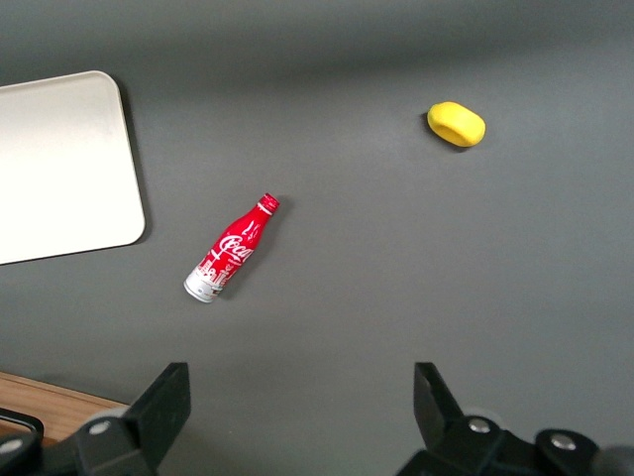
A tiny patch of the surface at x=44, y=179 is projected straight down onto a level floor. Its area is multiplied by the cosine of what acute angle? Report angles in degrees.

1 degree

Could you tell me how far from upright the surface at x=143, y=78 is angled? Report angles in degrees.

90 degrees

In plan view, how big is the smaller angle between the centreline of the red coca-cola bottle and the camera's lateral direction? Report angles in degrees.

50 degrees

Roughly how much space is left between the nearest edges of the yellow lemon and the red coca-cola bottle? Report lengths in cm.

24.6 centimeters

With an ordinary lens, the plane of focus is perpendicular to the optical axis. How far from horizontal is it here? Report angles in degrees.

5 degrees

